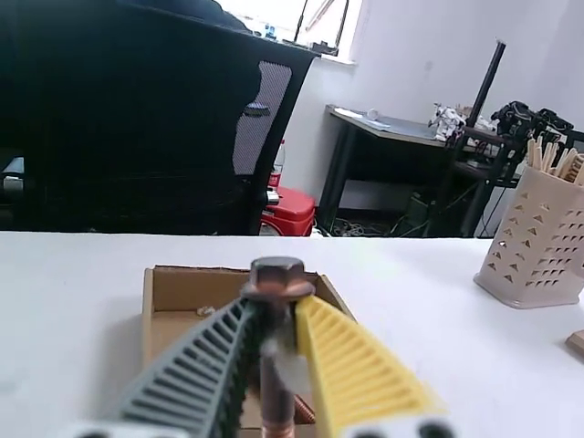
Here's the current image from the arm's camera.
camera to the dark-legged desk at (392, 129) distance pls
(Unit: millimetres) Somewhere near 2047 millimetres.
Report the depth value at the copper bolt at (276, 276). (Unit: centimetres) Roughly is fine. Maybe 12 centimetres.
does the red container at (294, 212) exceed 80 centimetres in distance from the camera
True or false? true
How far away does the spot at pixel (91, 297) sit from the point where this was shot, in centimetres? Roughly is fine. I'd say 37 centimetres.
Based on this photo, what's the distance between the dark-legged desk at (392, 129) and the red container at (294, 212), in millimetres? It's about 769 millimetres.
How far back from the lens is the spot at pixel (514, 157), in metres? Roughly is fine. That's 1.89 metres.
